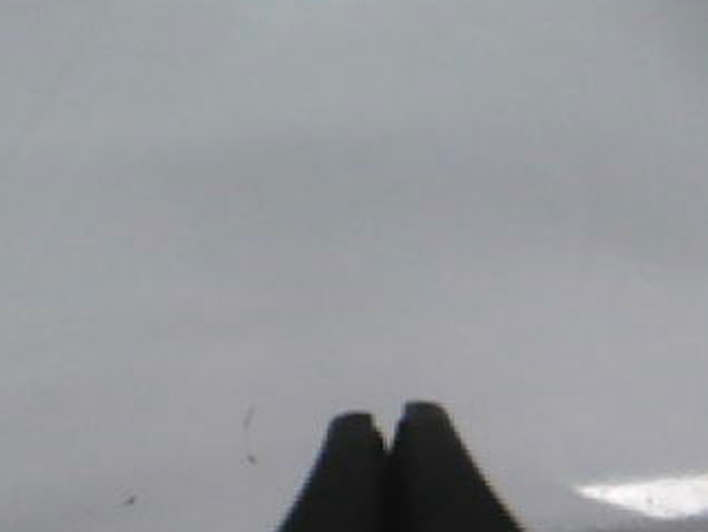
**Question:** Depth of the board at (228, 130) from the viewer in cm?
**Answer:** about 20.7 cm

**Question:** In terms of depth, which comes first from the camera: the spot at (473, 477) or the spot at (695, 159)?
**Answer:** the spot at (473, 477)

**Question:** What is the distance between the spot at (522, 254) and the board at (228, 130), measured point to point in cm?
**Answer:** about 6.0 cm

**Question:** So how far away from us is the spot at (7, 441) in this picture in cm?
**Answer:** about 20.3 cm

**Question:** What's the camera depth reading for the spot at (522, 254) in cm?
**Answer:** about 19.9 cm

**Question:** How far off is the spot at (651, 58) from whoever took this picture in cm?
**Answer:** about 20.3 cm

**Question:** distance camera the spot at (522, 248)
I need it in cm.
**Answer:** about 20.0 cm

